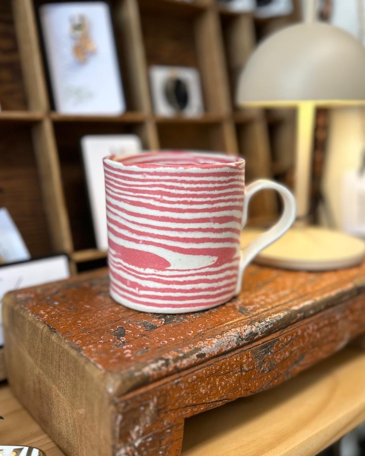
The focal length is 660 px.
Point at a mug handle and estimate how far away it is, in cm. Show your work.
Location: (272, 230)
Edges: (237, 294), (280, 184)
Apparent size = √((280 - 237)² + (294 - 184)²) = 118 px
Actual size ≈ 7.6 cm
Depth = focal length × actual size / apparent size = 660 × 7.6 / 118 = 42.5 cm
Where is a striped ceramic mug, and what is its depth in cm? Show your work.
Location: (180, 229)
Edges: (111, 282), (267, 180)
Apparent size = √((267 - 111)² + (282 - 180)²) = 186 px
Actual size ≈ 11.3 cm
Depth = focal length × actual size / apparent size = 660 × 11.3 / 186 = 40.1 cm
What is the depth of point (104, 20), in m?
0.564
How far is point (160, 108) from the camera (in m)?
0.624
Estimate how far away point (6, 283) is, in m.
0.482
